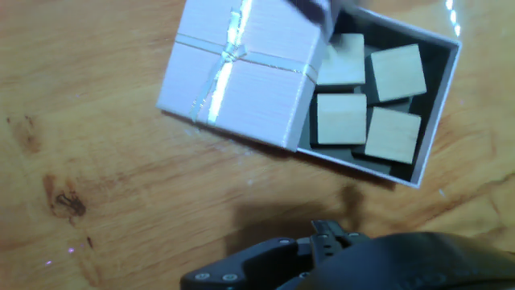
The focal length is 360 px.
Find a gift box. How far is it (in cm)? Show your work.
Location: (240, 87)
Edges: (177, 34), (440, 114)
Apparent size = sqrt((440 - 177)^2 + (114 - 34)^2) = 275 px
Physical size: about 27.2 cm
Distance from the camera = focal length * physical size / apparent size = 360 * 27.2 / 275 = 35.6 cm
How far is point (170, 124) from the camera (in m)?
0.407
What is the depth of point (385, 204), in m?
0.429
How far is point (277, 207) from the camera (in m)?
0.419
